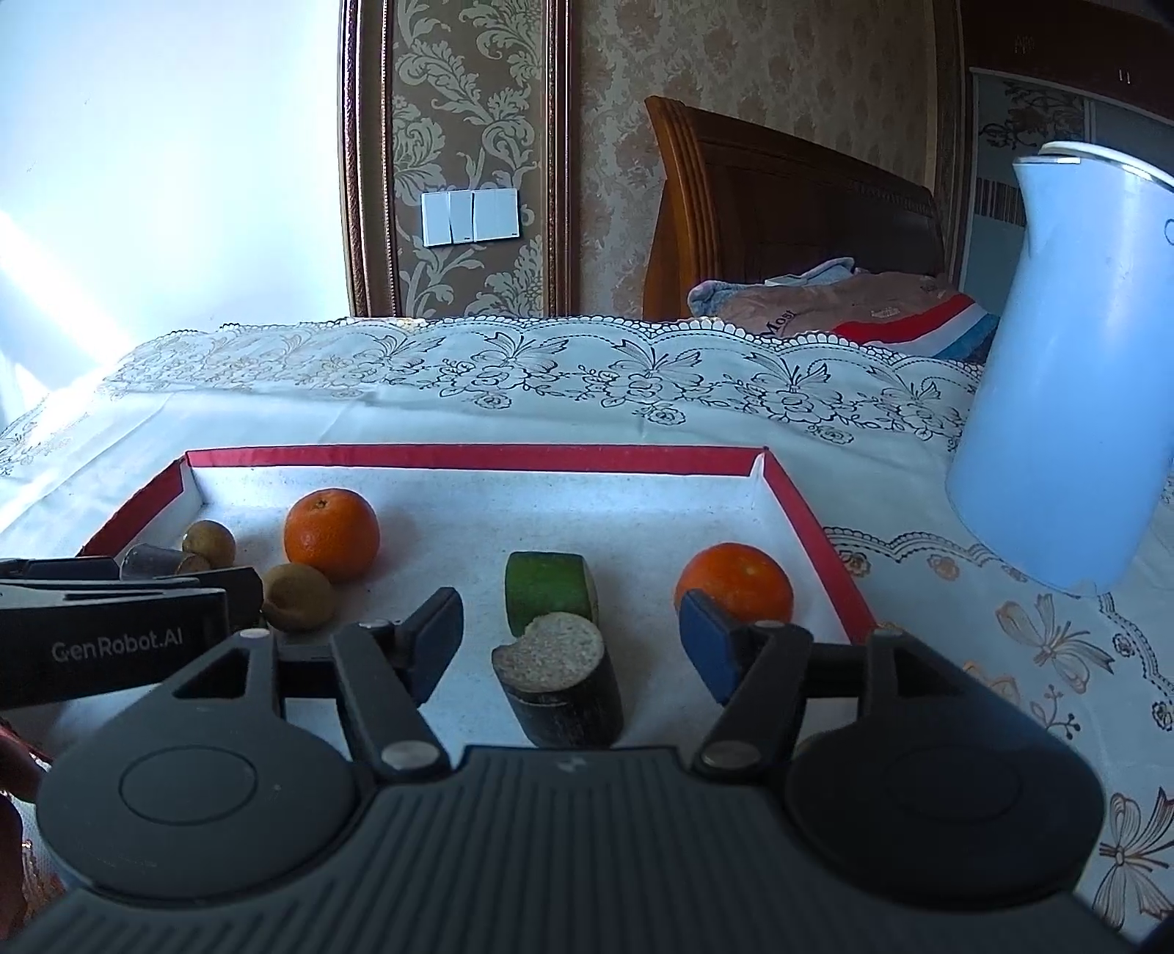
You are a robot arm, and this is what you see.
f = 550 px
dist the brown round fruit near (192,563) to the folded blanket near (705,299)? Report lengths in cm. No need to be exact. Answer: 103cm
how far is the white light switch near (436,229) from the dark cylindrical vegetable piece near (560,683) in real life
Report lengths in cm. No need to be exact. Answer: 83cm
